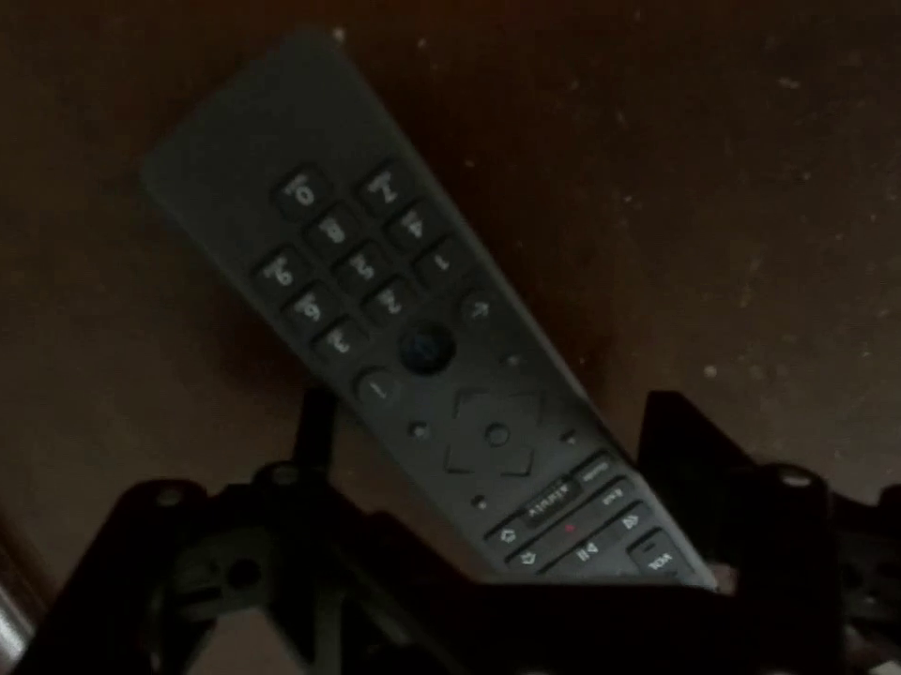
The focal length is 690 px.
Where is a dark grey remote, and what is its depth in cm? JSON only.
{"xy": [290, 179], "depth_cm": 13.0}
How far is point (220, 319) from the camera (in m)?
0.163
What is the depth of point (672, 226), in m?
0.164
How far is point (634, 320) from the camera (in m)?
0.170
